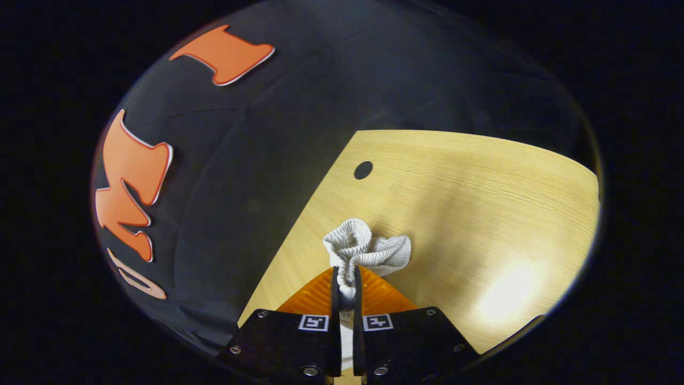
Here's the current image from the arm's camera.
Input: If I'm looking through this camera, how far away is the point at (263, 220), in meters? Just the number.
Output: 0.425
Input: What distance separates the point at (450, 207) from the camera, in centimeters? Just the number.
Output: 21.1
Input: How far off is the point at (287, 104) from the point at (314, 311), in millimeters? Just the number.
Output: 431
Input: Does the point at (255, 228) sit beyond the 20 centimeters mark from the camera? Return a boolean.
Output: true
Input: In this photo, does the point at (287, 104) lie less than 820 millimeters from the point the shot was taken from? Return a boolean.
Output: true
